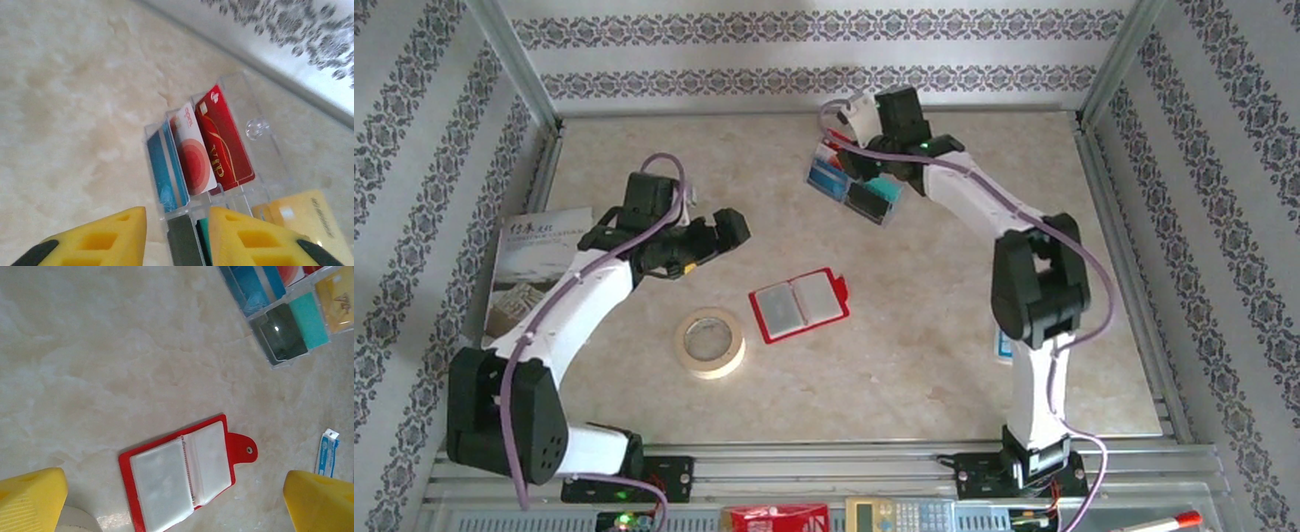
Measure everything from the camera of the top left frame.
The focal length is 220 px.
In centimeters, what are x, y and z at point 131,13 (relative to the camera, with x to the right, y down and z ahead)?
(-7.6, -20.1, 35.7)

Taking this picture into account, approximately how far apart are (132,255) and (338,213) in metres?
0.272

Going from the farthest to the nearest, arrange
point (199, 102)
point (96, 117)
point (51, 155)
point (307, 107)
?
1. point (307, 107)
2. point (96, 117)
3. point (51, 155)
4. point (199, 102)

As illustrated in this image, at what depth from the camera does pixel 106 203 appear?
0.239 m

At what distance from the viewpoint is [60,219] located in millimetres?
229

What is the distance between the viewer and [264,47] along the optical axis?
312 mm

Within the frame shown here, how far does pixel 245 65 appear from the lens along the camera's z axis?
0.332 metres

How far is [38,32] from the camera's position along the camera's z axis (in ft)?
1.084

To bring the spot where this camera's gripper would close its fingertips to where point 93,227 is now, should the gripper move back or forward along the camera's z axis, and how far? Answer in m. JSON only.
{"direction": "back", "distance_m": 0.022}

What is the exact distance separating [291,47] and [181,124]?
0.194m

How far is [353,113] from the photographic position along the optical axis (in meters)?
0.298

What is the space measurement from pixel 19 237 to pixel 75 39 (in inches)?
10.75

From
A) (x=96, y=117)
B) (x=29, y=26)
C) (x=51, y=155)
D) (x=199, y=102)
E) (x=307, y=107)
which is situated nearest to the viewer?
(x=199, y=102)

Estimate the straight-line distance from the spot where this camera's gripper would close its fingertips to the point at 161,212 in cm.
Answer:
15.4

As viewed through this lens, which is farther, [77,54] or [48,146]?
[77,54]

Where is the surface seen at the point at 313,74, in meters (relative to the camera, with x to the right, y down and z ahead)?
(0.187, -0.083, 0.294)

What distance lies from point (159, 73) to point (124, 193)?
0.171 meters

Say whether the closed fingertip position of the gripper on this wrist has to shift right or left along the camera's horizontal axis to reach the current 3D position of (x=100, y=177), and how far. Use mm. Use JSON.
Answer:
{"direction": "left", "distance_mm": 88}

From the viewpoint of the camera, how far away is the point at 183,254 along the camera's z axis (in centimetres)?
19.7

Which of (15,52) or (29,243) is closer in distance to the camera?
(29,243)

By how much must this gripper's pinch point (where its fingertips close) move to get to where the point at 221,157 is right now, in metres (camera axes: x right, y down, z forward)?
(0.039, -0.016, 0.097)

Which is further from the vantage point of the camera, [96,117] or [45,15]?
[45,15]

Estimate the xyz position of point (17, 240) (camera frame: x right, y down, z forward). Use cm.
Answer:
(-16.3, 10.7, 22.0)

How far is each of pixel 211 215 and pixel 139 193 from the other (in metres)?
0.167

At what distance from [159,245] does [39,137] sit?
0.630 ft

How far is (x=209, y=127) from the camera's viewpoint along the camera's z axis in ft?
0.665

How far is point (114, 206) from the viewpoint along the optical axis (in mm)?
238
